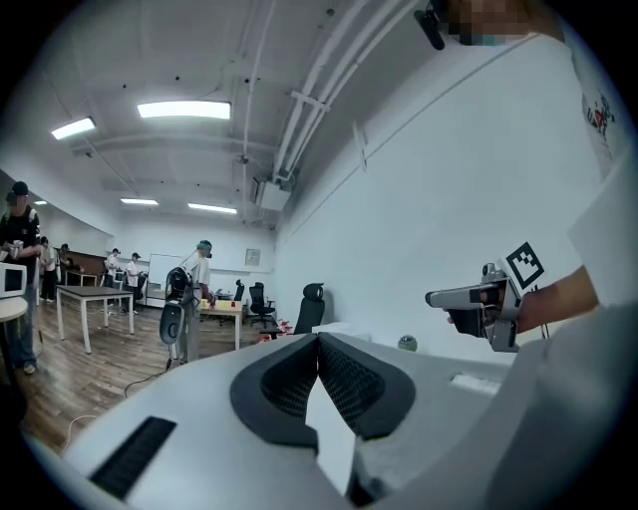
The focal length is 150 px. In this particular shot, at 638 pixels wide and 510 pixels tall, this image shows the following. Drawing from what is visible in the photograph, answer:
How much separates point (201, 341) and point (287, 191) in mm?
3298

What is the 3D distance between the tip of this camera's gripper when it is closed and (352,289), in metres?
1.13

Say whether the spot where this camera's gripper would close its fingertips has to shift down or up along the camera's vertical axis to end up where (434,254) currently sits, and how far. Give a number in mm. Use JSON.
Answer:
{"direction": "up", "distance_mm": 67}

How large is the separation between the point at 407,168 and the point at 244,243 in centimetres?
510.4

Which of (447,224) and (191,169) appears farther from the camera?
(191,169)

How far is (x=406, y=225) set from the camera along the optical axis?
2.598ft

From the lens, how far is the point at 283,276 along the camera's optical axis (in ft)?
11.51

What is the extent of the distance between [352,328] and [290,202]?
3.29m

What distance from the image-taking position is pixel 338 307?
1.33 m

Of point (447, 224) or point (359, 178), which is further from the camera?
point (359, 178)

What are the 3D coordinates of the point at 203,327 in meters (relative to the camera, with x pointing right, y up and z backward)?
(-2.715, -1.660, -2.886)

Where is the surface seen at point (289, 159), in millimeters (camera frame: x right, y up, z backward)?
(-407, 1367, -1883)

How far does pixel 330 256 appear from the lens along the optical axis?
157.1 cm

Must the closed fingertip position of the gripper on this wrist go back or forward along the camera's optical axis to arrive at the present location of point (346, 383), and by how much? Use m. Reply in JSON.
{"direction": "back", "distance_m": 0.039}

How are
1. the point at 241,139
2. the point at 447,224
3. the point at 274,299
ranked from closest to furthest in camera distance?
the point at 447,224, the point at 241,139, the point at 274,299

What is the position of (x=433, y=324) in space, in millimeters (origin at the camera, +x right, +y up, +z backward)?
(545, -320, -585)

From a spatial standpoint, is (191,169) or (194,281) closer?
(194,281)

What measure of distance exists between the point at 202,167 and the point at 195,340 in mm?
3473

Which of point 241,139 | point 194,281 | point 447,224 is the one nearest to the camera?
point 447,224

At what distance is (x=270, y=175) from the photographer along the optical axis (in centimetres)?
264.0

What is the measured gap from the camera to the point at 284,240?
146.73 inches

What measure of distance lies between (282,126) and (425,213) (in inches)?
103.25

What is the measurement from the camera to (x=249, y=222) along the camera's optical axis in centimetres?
495.2

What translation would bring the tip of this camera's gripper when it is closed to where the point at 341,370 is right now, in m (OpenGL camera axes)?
(0.005, -0.013, 0.033)

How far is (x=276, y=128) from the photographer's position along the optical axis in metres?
2.10

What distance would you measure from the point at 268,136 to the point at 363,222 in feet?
8.29

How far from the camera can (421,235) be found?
0.70 metres
